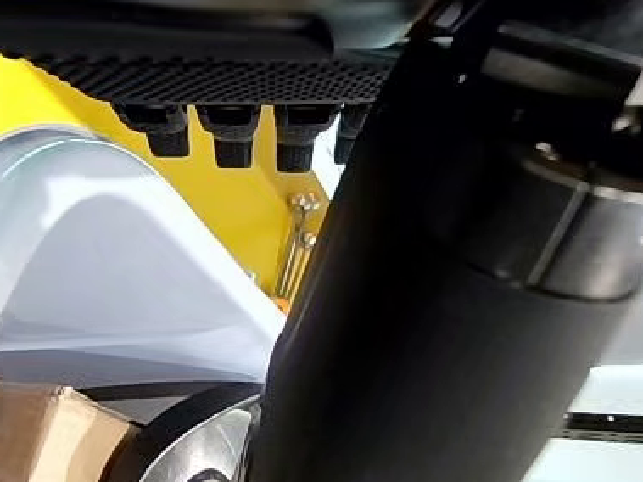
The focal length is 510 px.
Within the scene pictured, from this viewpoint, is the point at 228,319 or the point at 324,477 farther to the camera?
the point at 228,319

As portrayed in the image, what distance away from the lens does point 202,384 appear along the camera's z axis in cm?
32.5

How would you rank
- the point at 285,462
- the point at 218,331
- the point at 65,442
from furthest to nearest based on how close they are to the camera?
the point at 218,331
the point at 65,442
the point at 285,462

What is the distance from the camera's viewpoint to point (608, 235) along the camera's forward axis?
5.2 centimetres

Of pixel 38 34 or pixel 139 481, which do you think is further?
pixel 139 481

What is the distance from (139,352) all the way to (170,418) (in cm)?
4.1

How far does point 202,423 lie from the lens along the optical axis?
0.995 feet

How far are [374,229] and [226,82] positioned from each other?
36 mm

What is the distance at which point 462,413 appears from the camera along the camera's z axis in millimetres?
62

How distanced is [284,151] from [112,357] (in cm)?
21.1

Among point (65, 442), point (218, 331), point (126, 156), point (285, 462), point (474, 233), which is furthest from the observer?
point (218, 331)

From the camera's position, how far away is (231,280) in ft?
0.85

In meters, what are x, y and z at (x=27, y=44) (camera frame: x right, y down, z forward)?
(-0.036, -0.024, 0.058)

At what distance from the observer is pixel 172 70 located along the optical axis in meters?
0.07

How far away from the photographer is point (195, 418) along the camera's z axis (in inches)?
11.86

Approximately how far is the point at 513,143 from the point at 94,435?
10.95 inches

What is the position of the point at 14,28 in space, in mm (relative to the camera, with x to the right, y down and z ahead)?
(-35, -24, 54)

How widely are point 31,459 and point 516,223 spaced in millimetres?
263

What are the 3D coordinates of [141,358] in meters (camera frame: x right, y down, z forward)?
(-0.108, 0.070, 0.301)

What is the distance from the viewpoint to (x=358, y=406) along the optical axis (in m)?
0.07

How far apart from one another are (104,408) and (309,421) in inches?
9.66

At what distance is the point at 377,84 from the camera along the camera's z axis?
0.08 metres

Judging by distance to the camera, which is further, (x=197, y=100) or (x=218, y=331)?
(x=218, y=331)
